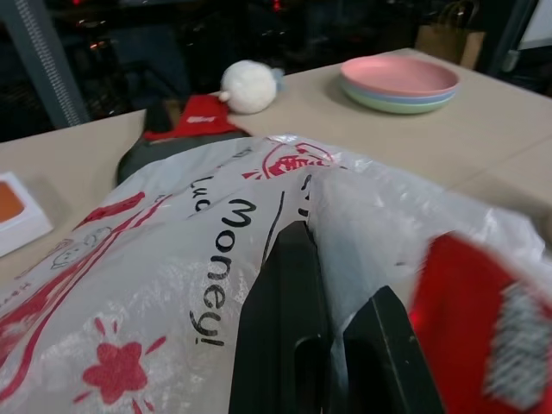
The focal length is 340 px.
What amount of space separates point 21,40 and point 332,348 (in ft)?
2.697

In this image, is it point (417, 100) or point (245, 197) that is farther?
point (417, 100)

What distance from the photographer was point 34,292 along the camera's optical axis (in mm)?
156

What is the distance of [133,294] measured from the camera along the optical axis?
116mm

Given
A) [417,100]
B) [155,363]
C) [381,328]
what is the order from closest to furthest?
[381,328] < [155,363] < [417,100]

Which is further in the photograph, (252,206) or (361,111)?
(361,111)

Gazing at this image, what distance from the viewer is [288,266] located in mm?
70

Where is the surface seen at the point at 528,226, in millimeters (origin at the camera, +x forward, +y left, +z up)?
(145, -108, -9)

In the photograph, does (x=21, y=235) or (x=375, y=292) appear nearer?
(x=375, y=292)

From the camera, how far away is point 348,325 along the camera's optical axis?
0.205 feet

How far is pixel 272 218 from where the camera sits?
0.121 metres

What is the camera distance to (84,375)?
0.349ft

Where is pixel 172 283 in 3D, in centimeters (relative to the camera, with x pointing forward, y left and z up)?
(11.6, 3.5, -2.6)

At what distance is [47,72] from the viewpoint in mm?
676

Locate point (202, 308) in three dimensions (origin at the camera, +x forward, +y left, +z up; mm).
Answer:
(108, 23, -32)

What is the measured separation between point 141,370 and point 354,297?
0.077m

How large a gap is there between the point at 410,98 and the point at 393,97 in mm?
23

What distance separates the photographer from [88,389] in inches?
4.10

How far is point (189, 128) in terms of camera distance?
0.468 m

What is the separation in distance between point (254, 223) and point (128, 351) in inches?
2.28

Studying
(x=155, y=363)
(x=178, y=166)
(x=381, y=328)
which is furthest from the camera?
(x=178, y=166)

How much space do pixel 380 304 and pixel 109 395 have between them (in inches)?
3.51

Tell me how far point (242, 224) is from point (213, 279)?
23 mm
